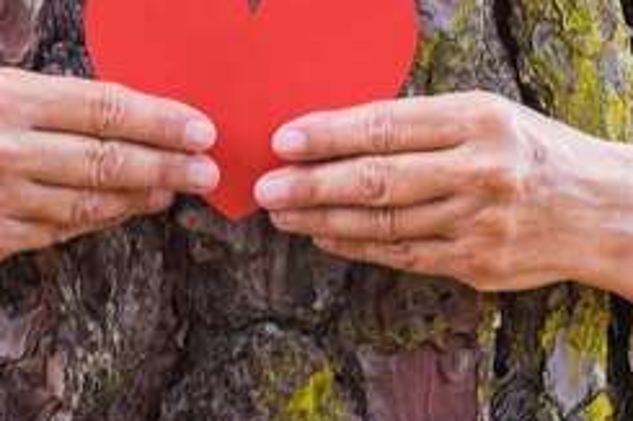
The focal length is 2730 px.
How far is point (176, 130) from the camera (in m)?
1.268
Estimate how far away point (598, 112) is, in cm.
137.1
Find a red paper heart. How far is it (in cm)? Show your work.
Pixel: (249, 47)
Opposite edges: (86, 32), (412, 55)
Apparent span = √((412 − 86)² + (55 − 32)²) = 327 px
Real span ≈ 15.5 cm
Depth = focal length × real span / apparent span = 2730 × 15.5 / 327 = 129.4 cm
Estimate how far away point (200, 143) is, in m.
1.271
